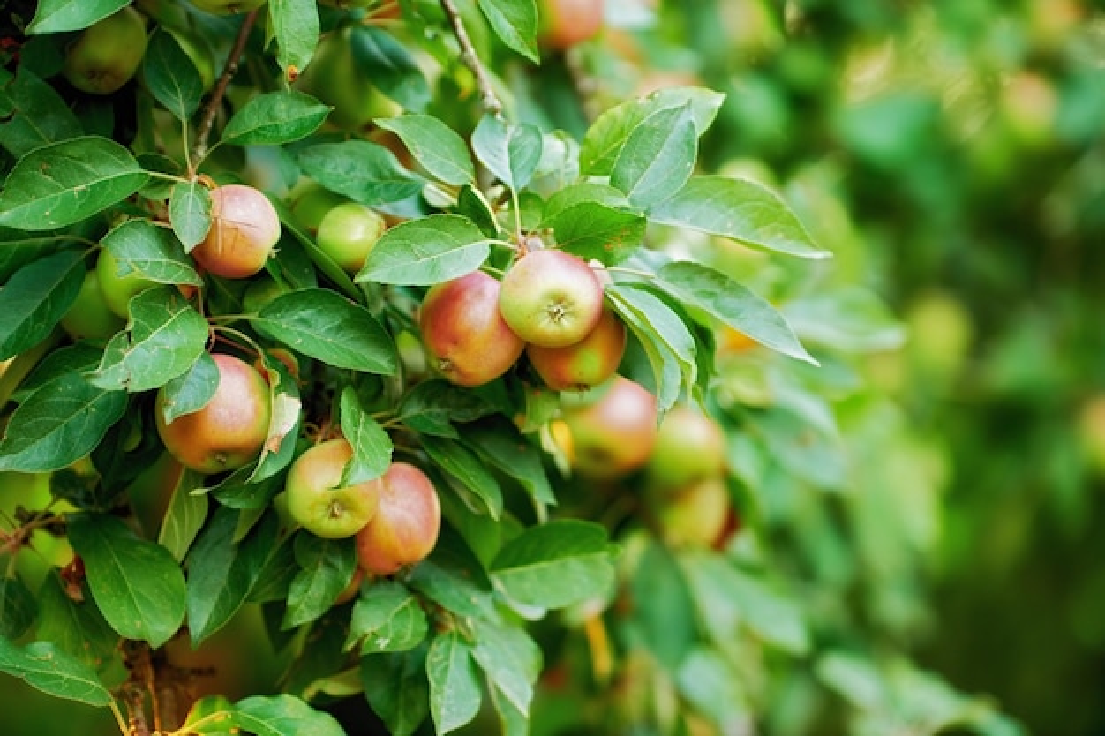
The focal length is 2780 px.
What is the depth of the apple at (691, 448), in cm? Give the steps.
Opposite edges: (679, 406), (679, 490)
Actual size ~ 5.8 cm
Size in pixels = 490 - 406 = 84 px
Distance from the camera = focal length * actual size / size in pixels = 2780 * 5.8 / 84 = 192.0 cm
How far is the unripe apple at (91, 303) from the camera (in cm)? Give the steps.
Opposite edges: (87, 272), (118, 330)
Actual size ~ 3.5 cm
Size in pixels = sqrt((118 - 87)**2 + (330 - 272)**2) = 66 px
Distance from the camera = focal length * actual size / size in pixels = 2780 * 3.5 / 66 = 147.4 cm
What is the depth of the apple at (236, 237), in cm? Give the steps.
Opposite edges: (236, 184), (236, 279)
Actual size ~ 4.8 cm
Size in pixels = 279 - 184 = 95 px
Distance from the camera = focal length * actual size / size in pixels = 2780 * 4.8 / 95 = 140.5 cm
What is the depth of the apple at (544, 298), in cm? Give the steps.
Opposite edges: (498, 298), (604, 298)
Actual size ~ 5.4 cm
Size in pixels = 604 - 498 = 106 px
Distance from the camera = focal length * actual size / size in pixels = 2780 * 5.4 / 106 = 141.6 cm
